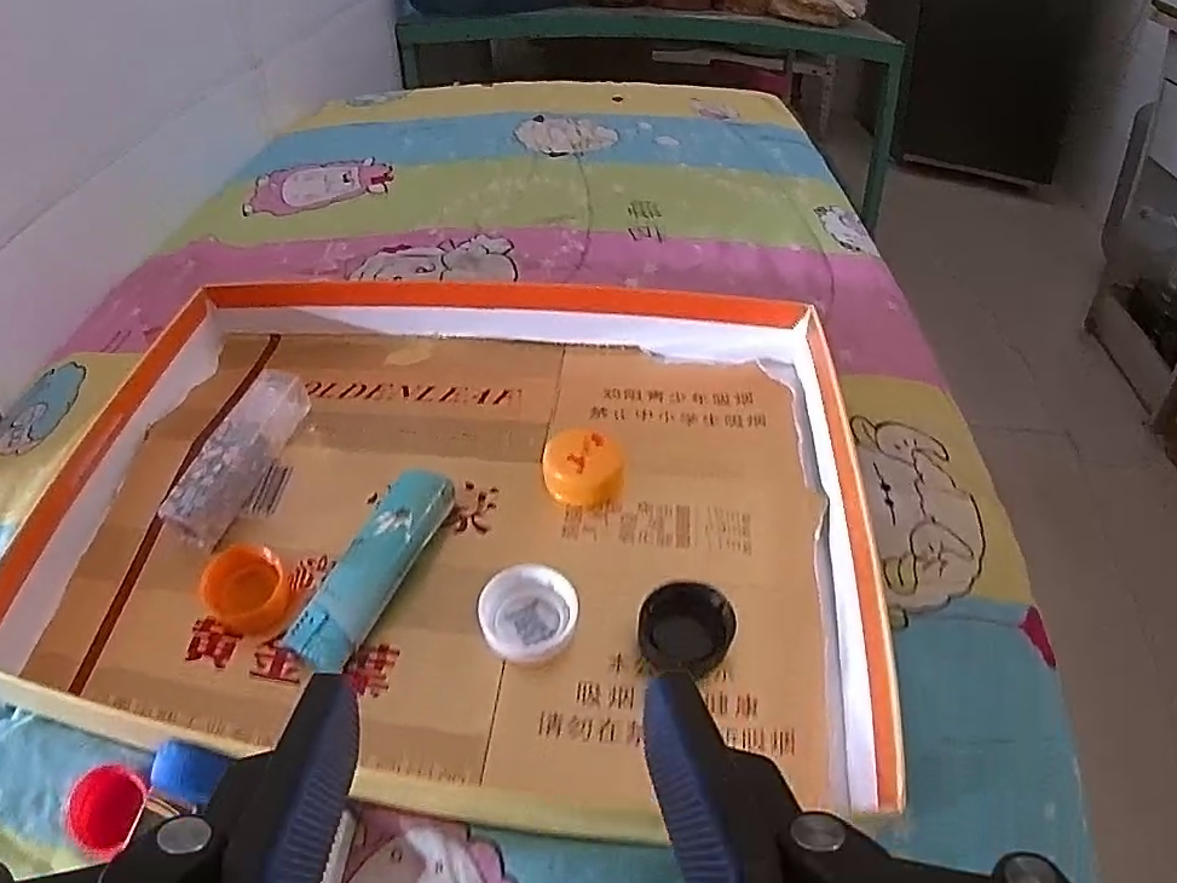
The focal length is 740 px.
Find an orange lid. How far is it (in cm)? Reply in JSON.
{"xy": [583, 465], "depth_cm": 26.4}
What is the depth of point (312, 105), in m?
0.744
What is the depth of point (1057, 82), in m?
1.486
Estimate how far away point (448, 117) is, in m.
0.615
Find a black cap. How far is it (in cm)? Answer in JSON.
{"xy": [686, 624], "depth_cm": 22.4}
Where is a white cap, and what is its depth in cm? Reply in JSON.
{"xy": [526, 610], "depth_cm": 23.4}
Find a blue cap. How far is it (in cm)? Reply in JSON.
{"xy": [185, 769], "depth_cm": 18.2}
